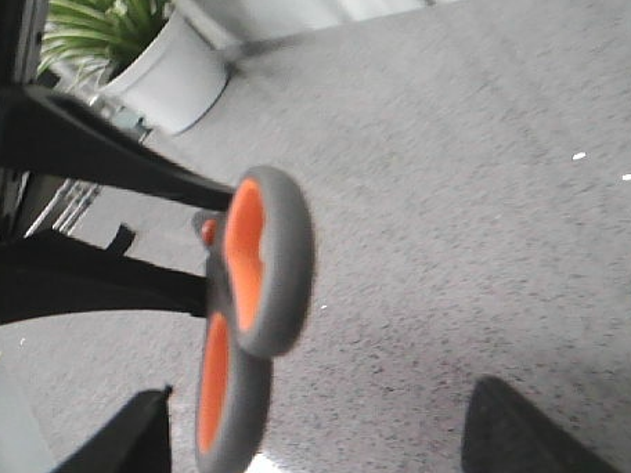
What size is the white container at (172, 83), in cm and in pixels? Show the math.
True span: about 14.8 cm
Edge pixels: (140, 114), (207, 44)
Apparent span = sqrt((207 - 140)^2 + (114 - 44)^2) = 97 px
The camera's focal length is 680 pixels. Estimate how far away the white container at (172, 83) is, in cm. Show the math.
Depth = focal length * true span / apparent span = 680 * 14.8 / 97 = 103.8 cm
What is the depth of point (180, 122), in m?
1.055
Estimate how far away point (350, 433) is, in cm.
43.5
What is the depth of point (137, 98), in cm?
102.8
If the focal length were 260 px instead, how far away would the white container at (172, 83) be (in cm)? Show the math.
Depth = focal length * true span / apparent span = 260 * 14.8 / 97 = 39.7 cm
